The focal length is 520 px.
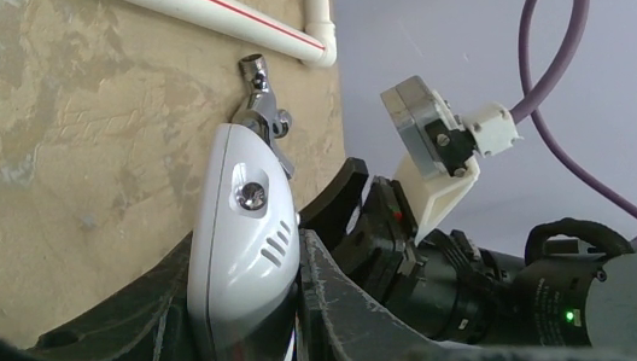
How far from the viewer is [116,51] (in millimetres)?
261

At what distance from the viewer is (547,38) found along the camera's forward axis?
695 mm

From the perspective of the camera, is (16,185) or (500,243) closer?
(16,185)

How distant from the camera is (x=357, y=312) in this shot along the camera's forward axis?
0.294 feet

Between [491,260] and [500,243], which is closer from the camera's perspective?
[491,260]

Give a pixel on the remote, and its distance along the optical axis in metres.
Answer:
[247, 221], 0.101 metres

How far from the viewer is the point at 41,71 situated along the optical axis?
21.3 cm

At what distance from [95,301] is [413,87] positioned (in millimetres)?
186

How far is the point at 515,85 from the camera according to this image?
28.34 inches

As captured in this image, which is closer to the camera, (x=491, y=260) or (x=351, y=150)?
(x=491, y=260)

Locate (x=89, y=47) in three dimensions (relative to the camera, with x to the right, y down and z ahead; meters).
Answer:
(-0.111, -0.064, 0.241)

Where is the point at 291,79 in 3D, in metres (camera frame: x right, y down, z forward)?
(-0.028, -0.103, 0.523)

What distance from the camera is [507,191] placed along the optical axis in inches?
29.59

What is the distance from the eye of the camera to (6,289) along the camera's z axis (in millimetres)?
196

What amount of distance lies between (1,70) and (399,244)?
0.19 metres

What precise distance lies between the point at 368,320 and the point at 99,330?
42 millimetres

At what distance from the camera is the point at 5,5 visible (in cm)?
19.4

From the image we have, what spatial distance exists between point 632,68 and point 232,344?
0.73 meters
